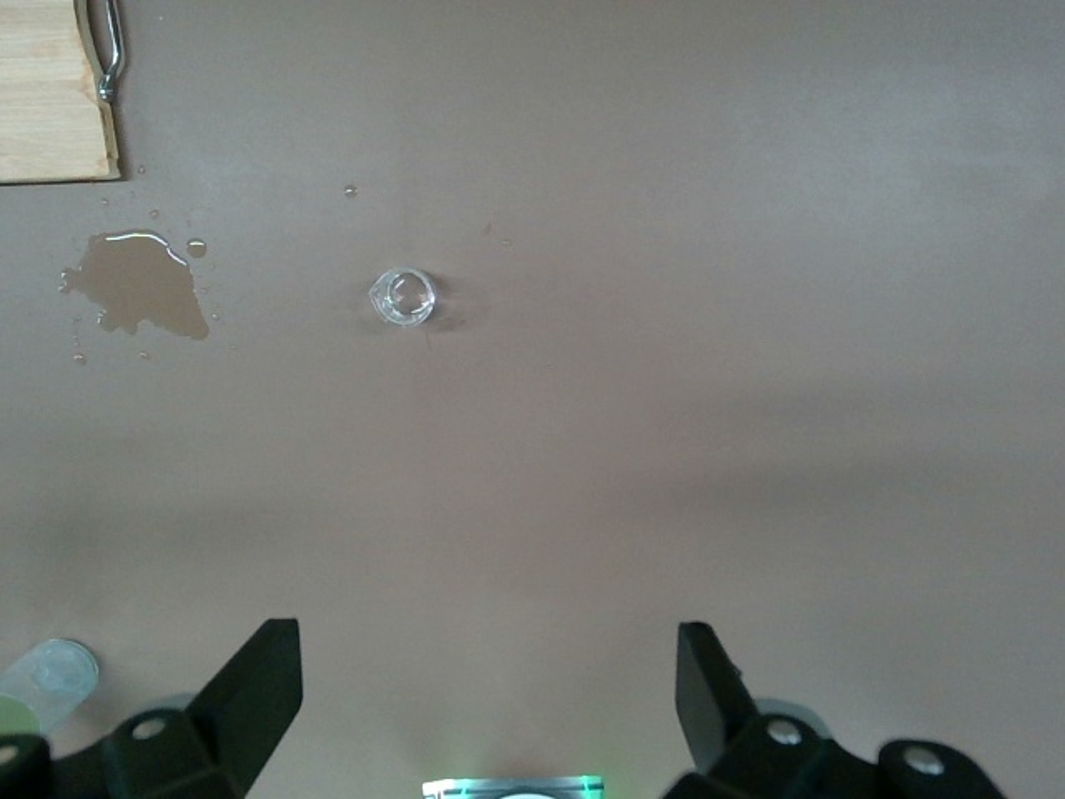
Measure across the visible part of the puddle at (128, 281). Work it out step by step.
Physical span ≈ 11.5 cm
Edges: (64, 276), (194, 287)
Apparent span = √((194 − 64)² + (287 − 276)²) = 130 px
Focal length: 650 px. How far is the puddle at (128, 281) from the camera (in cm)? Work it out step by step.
Distance from the camera = focal length × physical span / apparent span = 650 × 11.5 / 130 = 57.5 cm
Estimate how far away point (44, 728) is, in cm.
58.8
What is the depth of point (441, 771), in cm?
69.6
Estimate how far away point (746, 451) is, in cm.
61.8
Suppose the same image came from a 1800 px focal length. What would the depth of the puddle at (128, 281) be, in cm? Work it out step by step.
Distance from the camera = focal length × physical span / apparent span = 1800 × 11.5 / 130 = 159.2 cm
